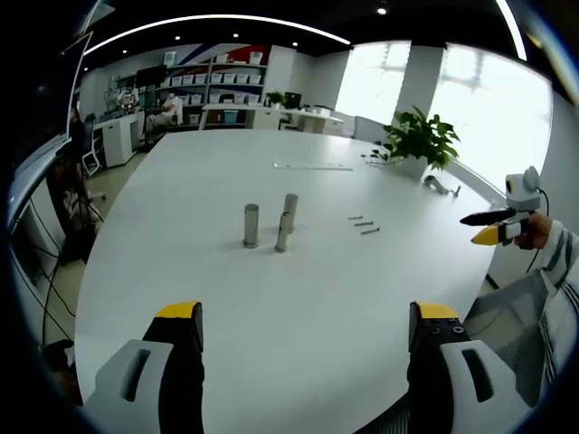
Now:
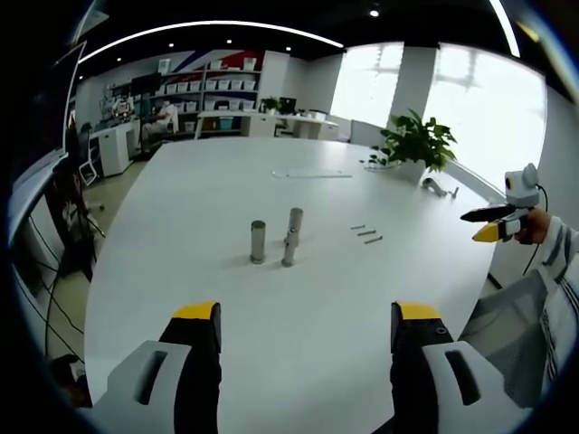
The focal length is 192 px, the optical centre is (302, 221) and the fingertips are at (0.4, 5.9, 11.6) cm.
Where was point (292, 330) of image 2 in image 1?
[282, 317]
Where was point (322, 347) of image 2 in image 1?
[313, 338]
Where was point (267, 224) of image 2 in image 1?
[260, 208]
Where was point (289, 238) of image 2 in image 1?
[282, 222]
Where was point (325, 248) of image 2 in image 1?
[320, 236]
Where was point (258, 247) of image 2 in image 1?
[251, 231]
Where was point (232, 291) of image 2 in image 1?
[223, 276]
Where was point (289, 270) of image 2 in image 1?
[283, 257]
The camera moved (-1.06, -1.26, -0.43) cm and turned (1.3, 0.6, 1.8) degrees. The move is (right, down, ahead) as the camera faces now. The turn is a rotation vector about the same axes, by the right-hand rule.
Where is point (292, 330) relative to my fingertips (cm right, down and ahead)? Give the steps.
In image 1: (282, 317)
Lens distortion: too large to triangulate
Depth by eye ≈ 19.9 cm
Right of the camera ≈ -1.1 cm
Down from the camera ≈ 12.8 cm
From the fingertips = (right, down, depth) − fingertips = (-1.1, 12.8, 19.9) − (0.4, 5.9, 11.6) = (-1.5, 6.9, 8.3) cm
Between the fingers? no
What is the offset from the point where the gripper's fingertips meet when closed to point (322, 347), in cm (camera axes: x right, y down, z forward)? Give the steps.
In image 1: (313, 338)
Lens distortion: too large to triangulate
Depth by eye ≈ 18.5 cm
Right of the camera ≈ 2.3 cm
Down from the camera ≈ 14.5 cm
From the fingertips = (right, down, depth) − fingertips = (2.3, 14.5, 18.5) − (0.4, 5.9, 11.6) = (1.9, 8.6, 6.9) cm
Between the fingers? no
